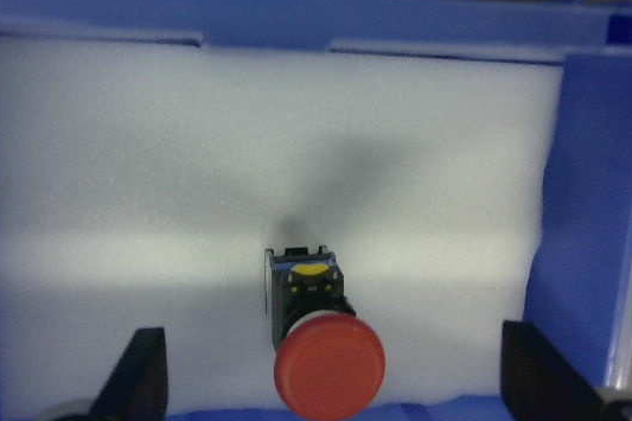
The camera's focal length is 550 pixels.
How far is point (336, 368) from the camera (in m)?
0.183
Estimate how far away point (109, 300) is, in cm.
24.8
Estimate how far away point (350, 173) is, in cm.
25.4
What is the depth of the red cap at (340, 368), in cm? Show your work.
Physical size ≈ 3.8 cm
Edge pixels: (274, 368), (384, 368)
Size in pixels = 384 - 274 = 110 px
Depth = focal length × physical size / size in pixels = 550 × 3.8 / 110 = 19.0 cm
